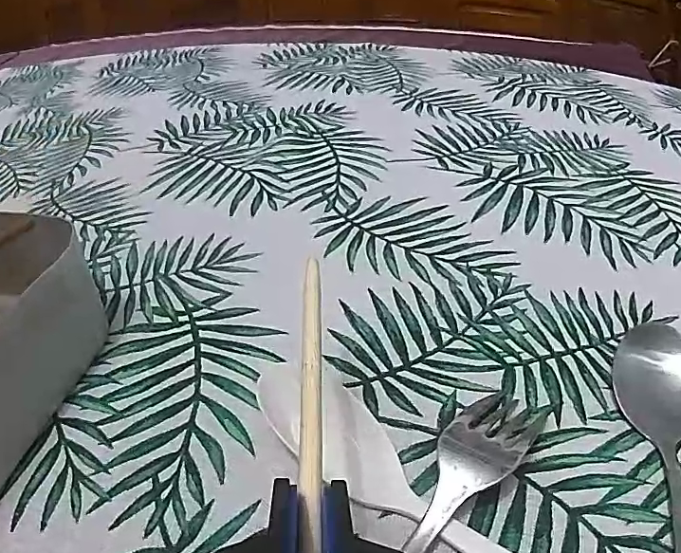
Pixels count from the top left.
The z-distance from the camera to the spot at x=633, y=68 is 37.2 inches.
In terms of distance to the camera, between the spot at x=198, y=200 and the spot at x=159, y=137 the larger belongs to the spot at x=159, y=137.
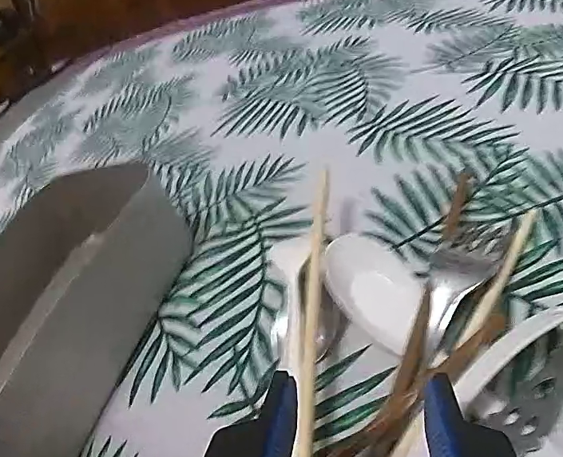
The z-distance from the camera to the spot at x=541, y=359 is 6.2 inches.
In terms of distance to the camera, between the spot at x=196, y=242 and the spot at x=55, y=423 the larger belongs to the spot at x=196, y=242.
